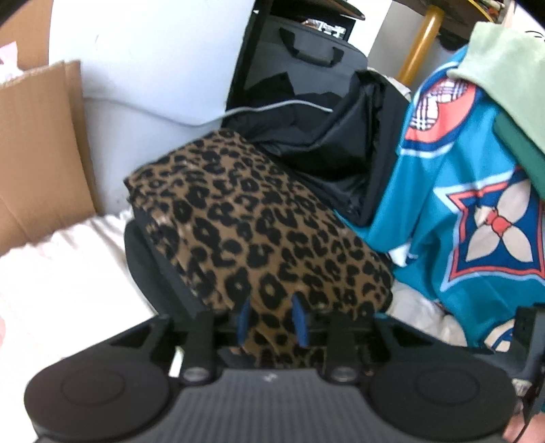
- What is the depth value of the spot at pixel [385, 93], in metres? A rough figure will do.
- Roughly 0.23 metres.
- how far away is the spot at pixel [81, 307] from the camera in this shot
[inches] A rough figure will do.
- Roughly 8 inches.
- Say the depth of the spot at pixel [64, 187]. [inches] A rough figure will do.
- Roughly 8 inches.
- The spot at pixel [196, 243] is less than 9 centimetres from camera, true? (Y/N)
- N.
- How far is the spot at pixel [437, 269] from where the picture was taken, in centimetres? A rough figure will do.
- Roughly 29 centimetres.
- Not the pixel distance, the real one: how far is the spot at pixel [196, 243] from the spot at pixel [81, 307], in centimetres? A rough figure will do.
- Roughly 15 centimetres.
